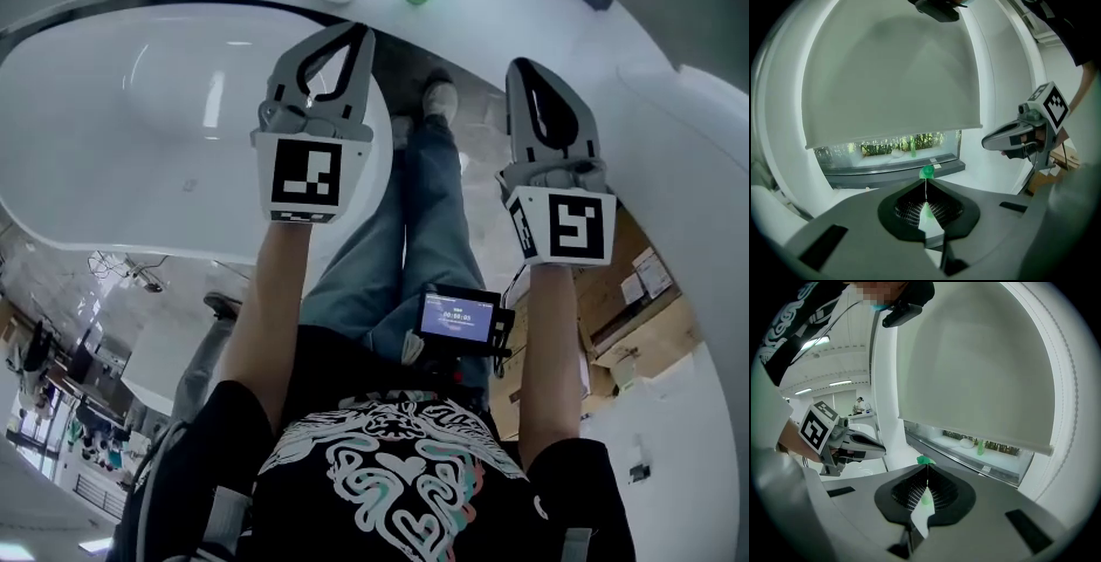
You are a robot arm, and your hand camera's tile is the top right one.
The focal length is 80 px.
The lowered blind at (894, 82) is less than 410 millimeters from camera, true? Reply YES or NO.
YES
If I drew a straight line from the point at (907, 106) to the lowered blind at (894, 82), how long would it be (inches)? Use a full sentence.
distance from the point at (907, 106) to the lowered blind at (894, 82) is roughly 3 inches
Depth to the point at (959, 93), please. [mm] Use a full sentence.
The point at (959, 93) has a depth from the camera of 266 millimeters.
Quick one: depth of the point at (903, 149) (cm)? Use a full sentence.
The point at (903, 149) is at a depth of 63 centimeters.
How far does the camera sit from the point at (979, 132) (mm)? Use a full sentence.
The point at (979, 132) has a depth from the camera of 389 millimeters.
